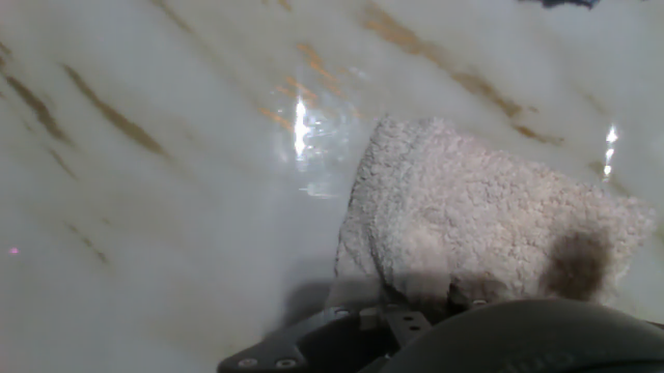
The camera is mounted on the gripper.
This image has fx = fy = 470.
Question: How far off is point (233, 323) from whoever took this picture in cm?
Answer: 24.4

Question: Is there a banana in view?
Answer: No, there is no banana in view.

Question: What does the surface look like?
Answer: It is a glossy, white, marble-patterned surface with brownish-gold streaks.

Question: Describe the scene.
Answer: A dark gripper at the bottom of the view is next to a pale, fluffy cloth on a shiny white surface with brownish-gold streaks. Bright light reflects off the surface, and part of a dark object shows at the top right edge.

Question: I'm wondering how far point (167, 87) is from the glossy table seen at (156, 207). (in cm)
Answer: 6.3

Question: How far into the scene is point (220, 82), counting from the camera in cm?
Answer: 24.9

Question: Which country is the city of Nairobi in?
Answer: Kenya

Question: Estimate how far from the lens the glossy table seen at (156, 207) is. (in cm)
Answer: 24.5

